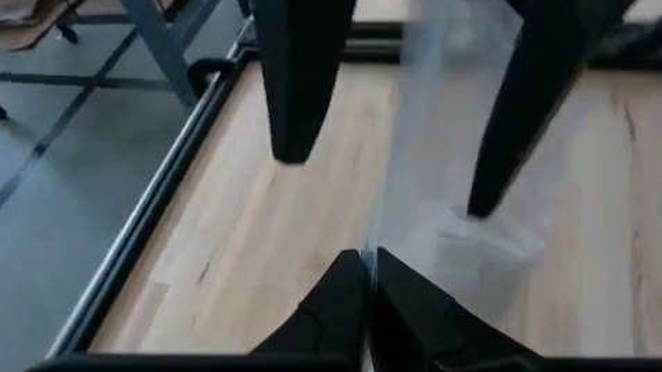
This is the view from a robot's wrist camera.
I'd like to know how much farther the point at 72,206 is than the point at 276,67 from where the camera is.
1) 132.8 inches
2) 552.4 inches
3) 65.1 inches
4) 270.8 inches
3
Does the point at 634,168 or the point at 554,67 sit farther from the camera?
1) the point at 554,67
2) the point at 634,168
2
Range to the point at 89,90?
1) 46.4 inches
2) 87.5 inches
2
